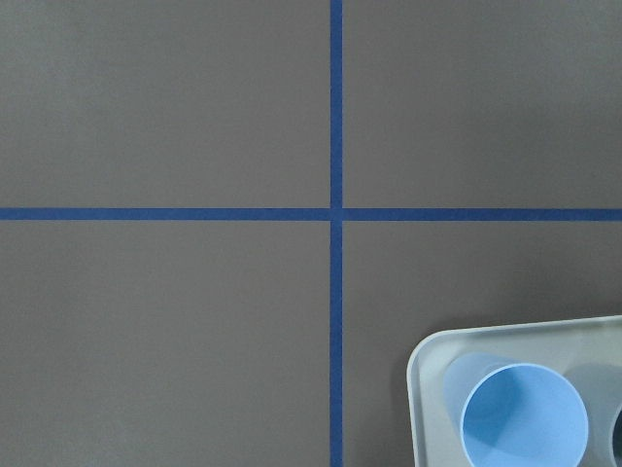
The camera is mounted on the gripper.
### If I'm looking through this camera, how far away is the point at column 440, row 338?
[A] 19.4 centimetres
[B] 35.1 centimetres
B

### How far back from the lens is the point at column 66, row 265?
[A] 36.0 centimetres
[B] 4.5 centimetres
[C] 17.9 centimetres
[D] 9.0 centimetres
A

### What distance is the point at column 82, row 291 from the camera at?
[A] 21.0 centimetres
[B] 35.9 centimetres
B

